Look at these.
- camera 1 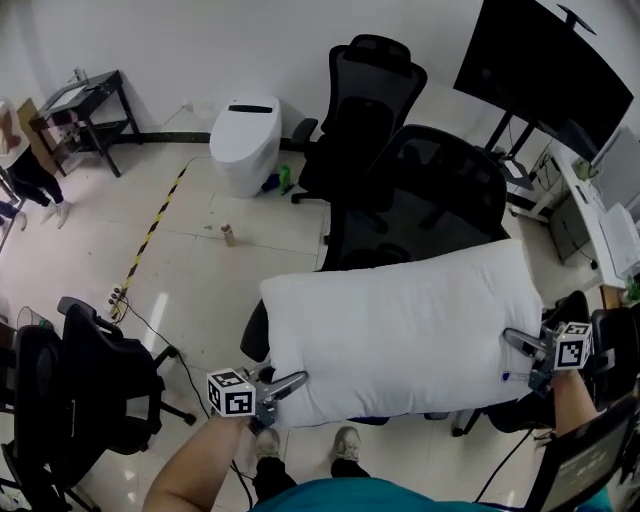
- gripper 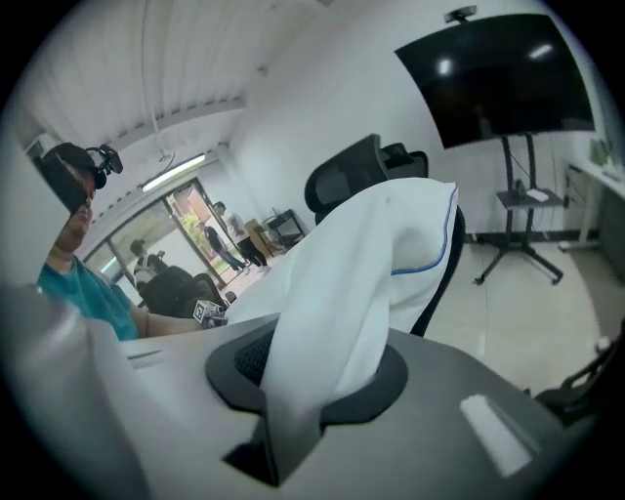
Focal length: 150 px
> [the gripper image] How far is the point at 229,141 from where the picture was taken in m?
~2.49m.
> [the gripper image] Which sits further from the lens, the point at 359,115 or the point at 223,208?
The point at 223,208.
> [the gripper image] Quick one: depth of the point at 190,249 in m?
~2.83m.
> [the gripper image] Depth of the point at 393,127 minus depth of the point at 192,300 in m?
~0.27m.
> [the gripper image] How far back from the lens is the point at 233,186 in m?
~3.11m.
